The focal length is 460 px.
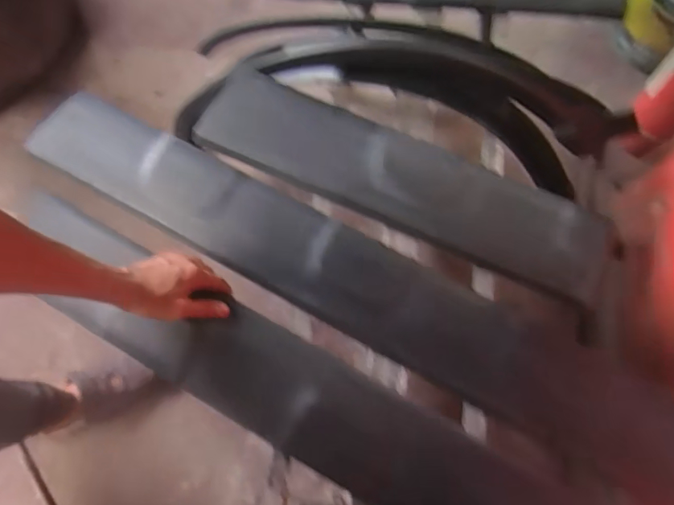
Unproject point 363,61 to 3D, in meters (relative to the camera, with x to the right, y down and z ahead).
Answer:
(0.039, -0.274, 0.654)

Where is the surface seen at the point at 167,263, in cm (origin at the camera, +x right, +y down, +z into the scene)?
(-21.3, 1.4, 57.5)

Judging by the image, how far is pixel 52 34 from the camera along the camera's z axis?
3.190ft

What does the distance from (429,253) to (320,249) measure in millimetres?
154

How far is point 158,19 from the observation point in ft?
3.984

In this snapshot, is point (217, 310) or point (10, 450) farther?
point (10, 450)

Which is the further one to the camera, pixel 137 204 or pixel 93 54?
pixel 93 54

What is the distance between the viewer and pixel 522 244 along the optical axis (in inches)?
24.23

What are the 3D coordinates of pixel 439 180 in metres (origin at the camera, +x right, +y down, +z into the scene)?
(0.145, -0.101, 0.644)

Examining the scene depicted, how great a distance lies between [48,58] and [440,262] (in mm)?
961

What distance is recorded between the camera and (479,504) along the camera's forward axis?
1.975 ft

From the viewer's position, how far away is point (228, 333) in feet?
1.959

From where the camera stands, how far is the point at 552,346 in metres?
0.632

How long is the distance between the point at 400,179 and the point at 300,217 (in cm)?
15.2

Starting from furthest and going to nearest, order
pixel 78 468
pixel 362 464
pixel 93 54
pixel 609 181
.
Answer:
pixel 93 54 > pixel 609 181 > pixel 78 468 > pixel 362 464

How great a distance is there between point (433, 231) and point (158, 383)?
2.021 feet

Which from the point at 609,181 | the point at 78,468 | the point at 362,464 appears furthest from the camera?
the point at 609,181

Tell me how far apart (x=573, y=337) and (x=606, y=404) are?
9.8 cm

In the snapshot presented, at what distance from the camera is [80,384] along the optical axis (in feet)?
2.847

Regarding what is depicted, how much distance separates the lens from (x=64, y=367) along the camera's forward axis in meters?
0.936

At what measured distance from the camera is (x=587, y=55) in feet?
3.590

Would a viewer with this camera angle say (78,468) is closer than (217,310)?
No

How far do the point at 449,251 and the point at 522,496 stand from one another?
0.338 metres
